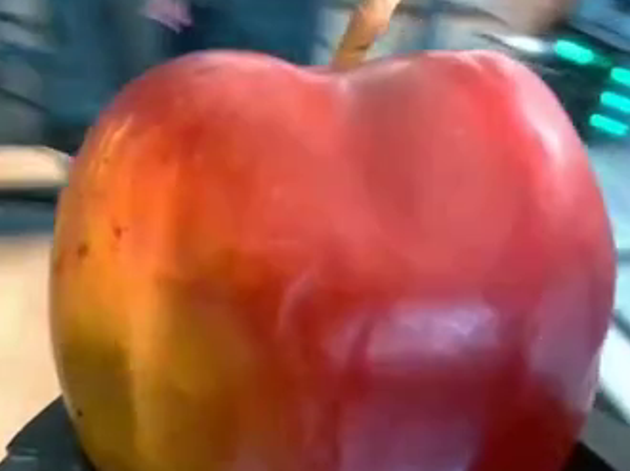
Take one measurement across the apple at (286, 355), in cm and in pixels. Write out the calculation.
Actual span ≈ 7.0 cm
Edges: (56, 355), (596, 355)
Apparent span = 596 − 56 = 540 px
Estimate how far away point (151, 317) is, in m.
0.070
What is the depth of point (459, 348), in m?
0.070
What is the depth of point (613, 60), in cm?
365.0
